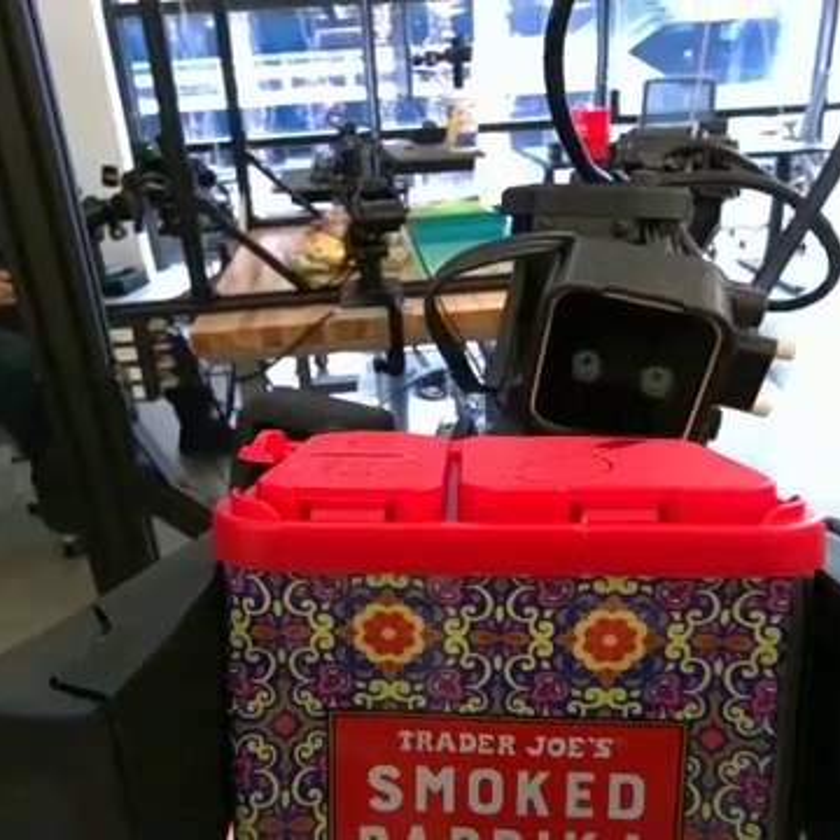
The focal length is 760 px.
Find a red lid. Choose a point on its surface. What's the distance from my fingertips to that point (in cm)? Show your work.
Where the fingertips would meet: at (509, 544), depth: about 10.9 cm
Red lid: at (376, 502), depth: about 8.0 cm
Forward = object depth - fingertip depth = 8.0 - 10.9 = -2.9 cm
Right of the fingertips: about -1.7 cm
Down from the fingertips: about -0.9 cm
Straight-line distance = sqrt(forward^2 + right^2 + down^2) = sqrt((-2.9)^2 + (-1.7)^2 + (-0.9)^2) = 3.5 cm
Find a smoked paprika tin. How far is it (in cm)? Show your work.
Location: (516, 598)
Edge pixels: (229, 635), (796, 635)
Size in pixels = 796 - 229 = 567 px
Physical size: about 5.7 cm
Distance = focal length * physical size / size in pixels = 760 * 5.7 / 567 = 7.6 cm
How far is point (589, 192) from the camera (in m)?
0.239
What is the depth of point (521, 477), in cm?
8.4
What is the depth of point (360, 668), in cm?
7.6
